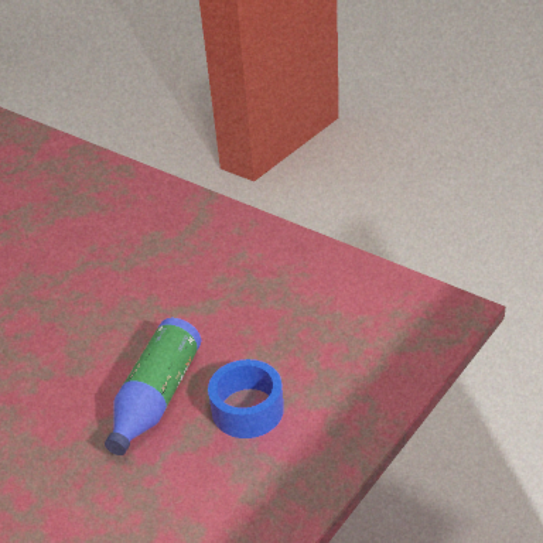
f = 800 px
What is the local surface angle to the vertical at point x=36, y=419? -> 90 deg
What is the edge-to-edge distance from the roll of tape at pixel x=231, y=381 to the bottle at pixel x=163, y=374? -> 0.049 m
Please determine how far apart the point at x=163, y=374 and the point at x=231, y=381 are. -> 0.096 m
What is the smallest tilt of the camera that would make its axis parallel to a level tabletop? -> 39 deg
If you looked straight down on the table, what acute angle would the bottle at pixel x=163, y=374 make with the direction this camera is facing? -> 21 deg
